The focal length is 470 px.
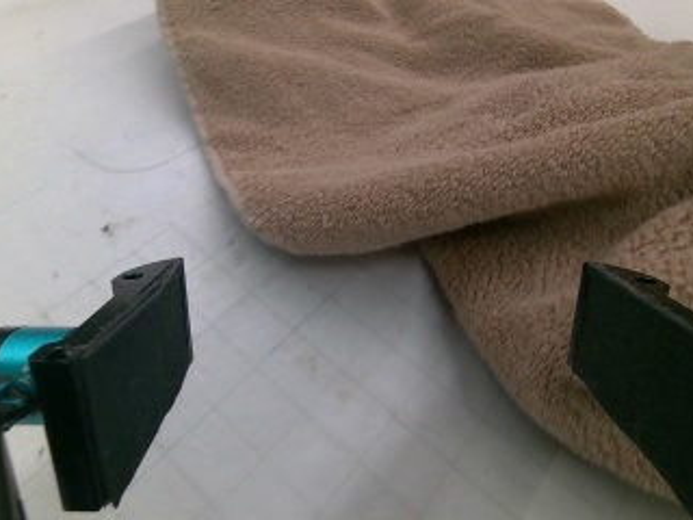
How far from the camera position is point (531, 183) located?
0.156m

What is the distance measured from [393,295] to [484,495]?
3.01 inches

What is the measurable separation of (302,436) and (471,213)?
9.4 cm

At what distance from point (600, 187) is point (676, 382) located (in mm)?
93

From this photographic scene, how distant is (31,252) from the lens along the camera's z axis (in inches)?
7.15

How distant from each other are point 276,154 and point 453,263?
9.3cm

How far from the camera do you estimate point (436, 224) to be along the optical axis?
0.552ft

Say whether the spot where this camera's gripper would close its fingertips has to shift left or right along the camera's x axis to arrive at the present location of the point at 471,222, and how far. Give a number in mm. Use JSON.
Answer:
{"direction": "right", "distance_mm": 37}

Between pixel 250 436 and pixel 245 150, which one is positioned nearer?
pixel 250 436

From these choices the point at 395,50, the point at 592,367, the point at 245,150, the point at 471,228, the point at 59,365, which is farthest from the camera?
the point at 395,50

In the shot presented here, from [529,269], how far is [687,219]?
49mm

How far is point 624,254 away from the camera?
141 millimetres

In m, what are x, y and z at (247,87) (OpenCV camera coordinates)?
(-0.049, -0.085, 0.230)

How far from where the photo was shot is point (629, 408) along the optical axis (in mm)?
83

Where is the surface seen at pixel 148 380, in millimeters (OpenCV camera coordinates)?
(-34, 21, 80)

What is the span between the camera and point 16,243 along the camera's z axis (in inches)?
7.22

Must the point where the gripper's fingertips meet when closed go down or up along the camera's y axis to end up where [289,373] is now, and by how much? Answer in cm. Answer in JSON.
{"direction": "down", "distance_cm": 3.3}

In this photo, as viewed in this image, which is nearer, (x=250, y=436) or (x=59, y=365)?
(x=59, y=365)

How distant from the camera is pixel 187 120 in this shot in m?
0.237

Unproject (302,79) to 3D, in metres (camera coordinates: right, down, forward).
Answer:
(-0.022, -0.091, 0.236)

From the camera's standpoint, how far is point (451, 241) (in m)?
0.186

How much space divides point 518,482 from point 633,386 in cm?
8.7

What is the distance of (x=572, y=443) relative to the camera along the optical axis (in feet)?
0.438

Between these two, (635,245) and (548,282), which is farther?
(548,282)

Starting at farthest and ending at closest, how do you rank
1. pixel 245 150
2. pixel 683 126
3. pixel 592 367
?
pixel 245 150 → pixel 683 126 → pixel 592 367

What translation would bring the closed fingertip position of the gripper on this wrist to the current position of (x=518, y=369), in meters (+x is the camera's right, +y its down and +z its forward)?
(0.046, 0.026, 0.032)

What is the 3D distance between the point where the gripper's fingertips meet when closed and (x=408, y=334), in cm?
7.1
